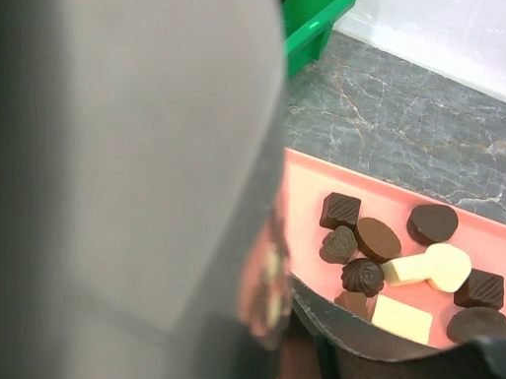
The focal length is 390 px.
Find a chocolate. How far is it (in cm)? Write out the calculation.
Pixel: (362, 275)
Opposite edges: (343, 270), (383, 283)
Size in the image = √((383 − 343)² + (283 − 270)²) = 42 px
Real size ≈ 2.8 cm
Distance = focal length × real size / size in the image = 390 × 2.8 / 42 = 26.0 cm
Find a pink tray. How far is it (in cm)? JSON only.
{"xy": [498, 248], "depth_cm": 28.4}
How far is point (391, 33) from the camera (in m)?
0.393
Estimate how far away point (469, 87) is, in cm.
36.4
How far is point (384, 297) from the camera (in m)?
0.256
